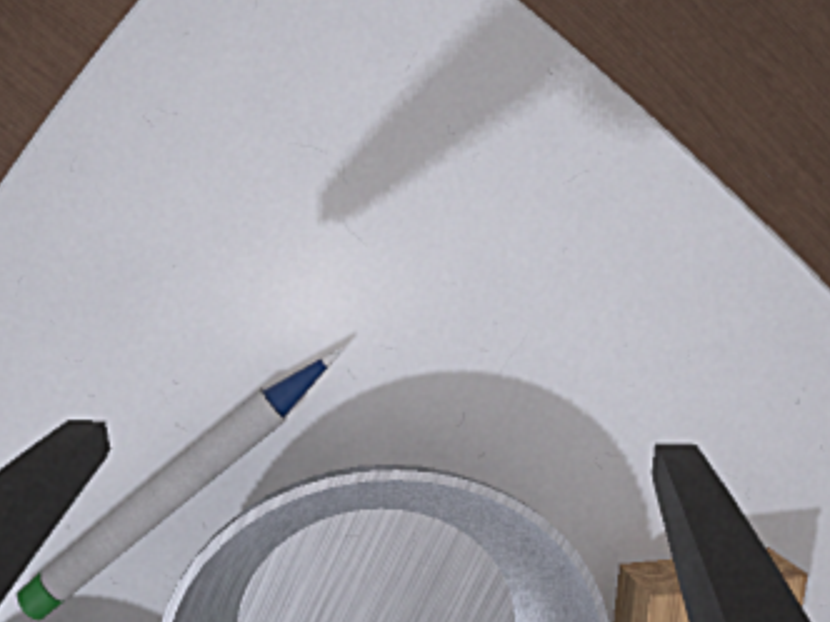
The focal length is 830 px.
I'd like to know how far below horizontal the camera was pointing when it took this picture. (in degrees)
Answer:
80
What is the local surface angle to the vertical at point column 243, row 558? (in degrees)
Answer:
48
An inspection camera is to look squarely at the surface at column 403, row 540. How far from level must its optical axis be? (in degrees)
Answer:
90
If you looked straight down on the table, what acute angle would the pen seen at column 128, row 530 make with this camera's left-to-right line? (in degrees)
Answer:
38
